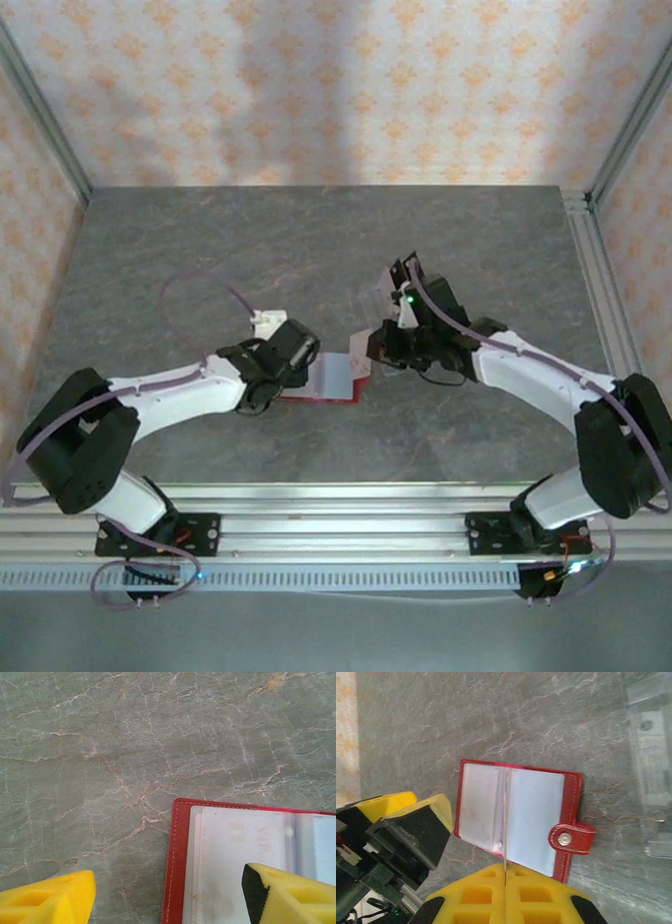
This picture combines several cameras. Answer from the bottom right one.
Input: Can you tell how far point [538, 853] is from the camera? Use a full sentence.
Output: Point [538, 853] has a depth from the camera of 19.3cm.
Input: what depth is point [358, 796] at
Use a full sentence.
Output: From where the picture was taken, point [358, 796] is about 59.2cm away.
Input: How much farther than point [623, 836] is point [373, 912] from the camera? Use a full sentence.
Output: Along the depth axis, point [373, 912] lies beyond point [623, 836] by 29.7cm.
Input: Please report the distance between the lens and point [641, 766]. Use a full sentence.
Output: Relative to the camera, point [641, 766] sits at a depth of 14.2cm.
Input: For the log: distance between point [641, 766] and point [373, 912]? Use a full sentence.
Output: Point [641, 766] and point [373, 912] sit about 56.8cm from each other.
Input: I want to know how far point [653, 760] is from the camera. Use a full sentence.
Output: Point [653, 760] appears at a camera distance of 13.7cm.
